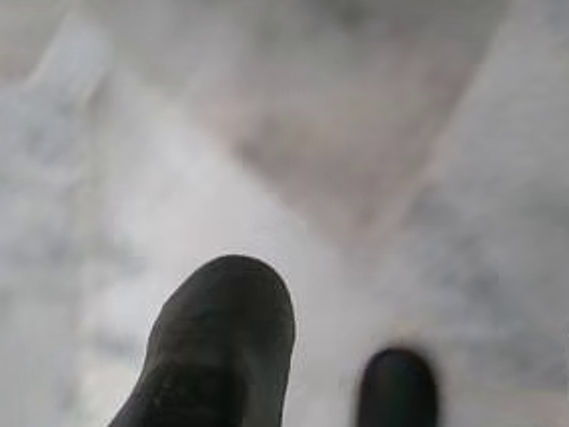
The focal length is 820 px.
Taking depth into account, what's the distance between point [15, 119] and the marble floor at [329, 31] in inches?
approx. 10.3 inches

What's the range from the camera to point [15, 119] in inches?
approx. 27.1 inches

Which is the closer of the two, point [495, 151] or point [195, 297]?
point [195, 297]

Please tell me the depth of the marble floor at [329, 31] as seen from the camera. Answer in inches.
approx. 26.3 inches

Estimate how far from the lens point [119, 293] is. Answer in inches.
approx. 26.3 inches

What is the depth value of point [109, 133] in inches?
approx. 26.7 inches

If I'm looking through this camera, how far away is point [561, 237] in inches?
approx. 25.0 inches

